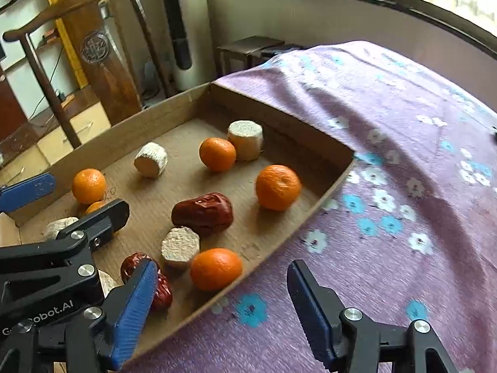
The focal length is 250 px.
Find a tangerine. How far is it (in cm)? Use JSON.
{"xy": [216, 152], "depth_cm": 22.4}
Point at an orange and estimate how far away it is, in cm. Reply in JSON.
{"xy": [278, 183], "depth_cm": 19.0}
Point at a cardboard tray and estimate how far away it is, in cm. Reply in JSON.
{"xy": [200, 113], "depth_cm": 31.1}
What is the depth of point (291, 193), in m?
0.19
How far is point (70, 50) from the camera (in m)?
1.38
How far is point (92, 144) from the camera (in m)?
0.25
